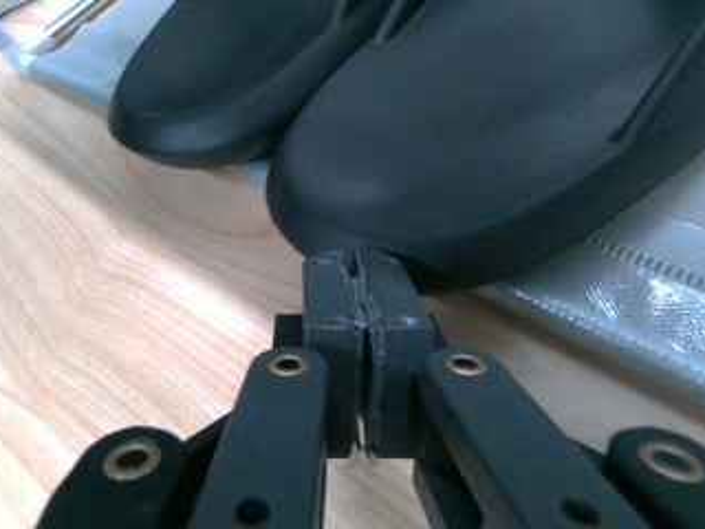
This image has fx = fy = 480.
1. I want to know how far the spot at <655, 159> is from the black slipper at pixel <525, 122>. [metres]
approx. 0.031 metres
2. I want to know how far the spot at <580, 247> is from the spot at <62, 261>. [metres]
approx. 0.180 metres
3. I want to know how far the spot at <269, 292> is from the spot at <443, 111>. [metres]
approx. 0.075 metres
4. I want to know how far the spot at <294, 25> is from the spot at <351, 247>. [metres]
approx. 0.093 metres
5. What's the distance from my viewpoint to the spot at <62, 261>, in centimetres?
approx. 17.9 centimetres
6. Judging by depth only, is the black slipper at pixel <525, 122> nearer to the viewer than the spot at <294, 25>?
yes
